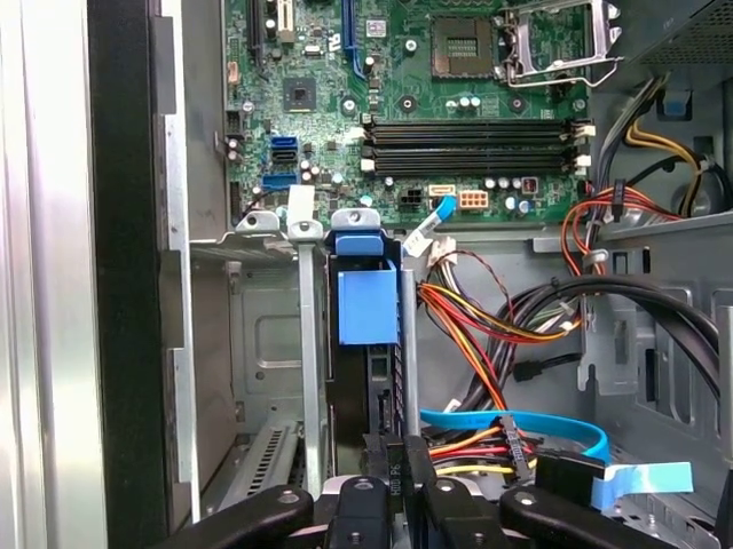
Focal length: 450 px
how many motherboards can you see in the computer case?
there's one motherboard.
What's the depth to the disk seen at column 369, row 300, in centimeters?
About 16.1 centimetres.
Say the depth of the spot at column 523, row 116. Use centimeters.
Looks like 30.8 centimetres.
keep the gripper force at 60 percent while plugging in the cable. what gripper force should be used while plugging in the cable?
use 60 percent gripper force.
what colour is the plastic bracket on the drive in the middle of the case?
blue
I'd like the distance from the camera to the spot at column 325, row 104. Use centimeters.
Roughly 29.9 centimetres from the viewpoint.
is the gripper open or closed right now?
closed on a black connector
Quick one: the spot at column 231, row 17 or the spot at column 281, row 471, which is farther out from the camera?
The spot at column 231, row 17 is further.
